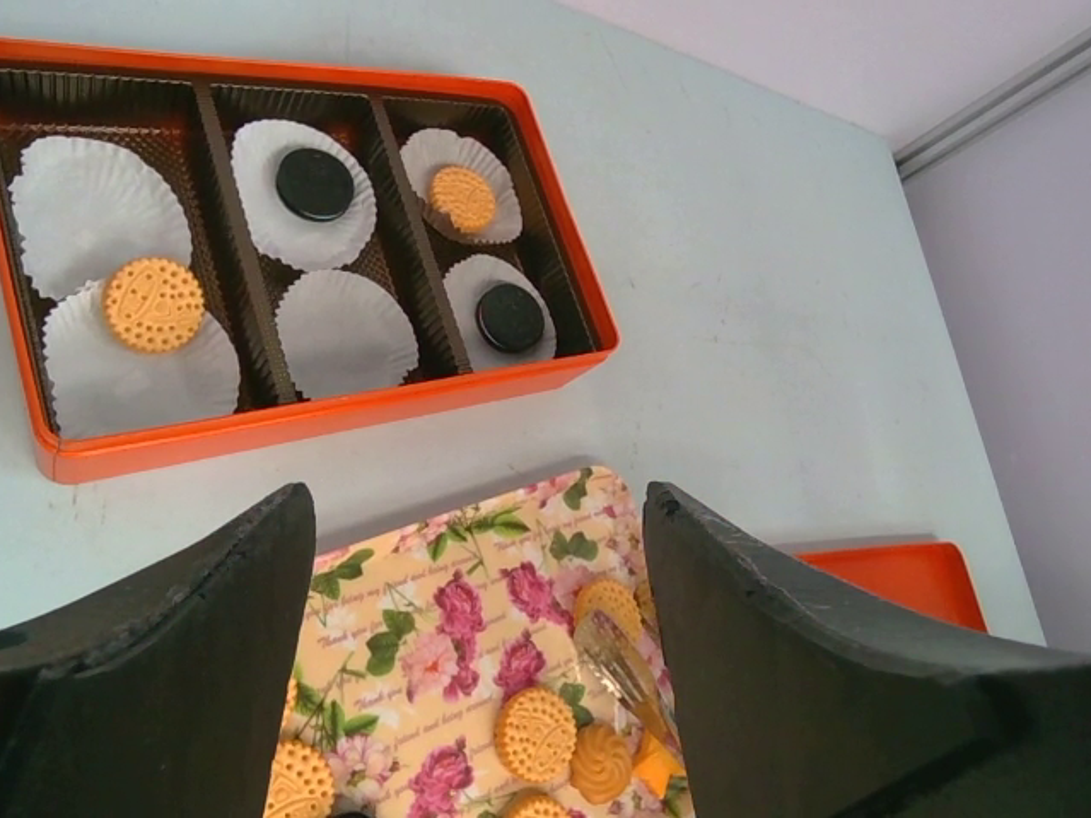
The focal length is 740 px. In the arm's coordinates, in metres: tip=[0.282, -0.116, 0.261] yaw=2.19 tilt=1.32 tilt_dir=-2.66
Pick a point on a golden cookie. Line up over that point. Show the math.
Golden cookie: pixel (152, 289)
Spot straight below the gripper: (234, 626)
Error right in the picture ≈ -0.064 m
Error up in the picture ≈ 0.155 m
Picture right, in the arm's axes = (cos(yaw), sin(yaw)) = (cos(2.19), sin(2.19)) = (-0.580, 0.814)
Picture up, in the arm's axes = (-sin(yaw), cos(yaw)) = (-0.814, -0.580)
Move = error right * picture right + error up * picture up = -0.064 * (-0.580, 0.814) + 0.155 * (-0.814, -0.580) = (-0.089, -0.142) m
Target = tip + move = (0.282, -0.116) + (-0.089, -0.142) = (0.193, -0.258) m
Distance to move = sqrt((-0.089)^2 + (-0.142)^2) = 0.168 m
Lined up before moving (within 0.02 m)? 0.168 >= 0.02, so no
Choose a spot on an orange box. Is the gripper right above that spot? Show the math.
Orange box: pixel (41, 87)
Spot straight below the gripper: (234, 626)
Error right in the picture ≈ -0.131 m
Error up in the picture ≈ 0.245 m
Picture right, in the arm's axes = (cos(yaw), sin(yaw)) = (cos(2.19), sin(2.19)) = (-0.580, 0.814)
Picture up, in the arm's axes = (-sin(yaw), cos(yaw)) = (-0.814, -0.580)
Move = error right * picture right + error up * picture up = -0.131 * (-0.580, 0.814) + 0.245 * (-0.814, -0.580) = (-0.123, -0.249) m
Target = tip + move = (0.282, -0.116) + (-0.123, -0.249) = (0.159, -0.365) m
Distance to move = sqrt((-0.123)^2 + (-0.249)^2) = 0.278 m
Lined up (within 0.02 m)? 0.278 >= 0.02, so no
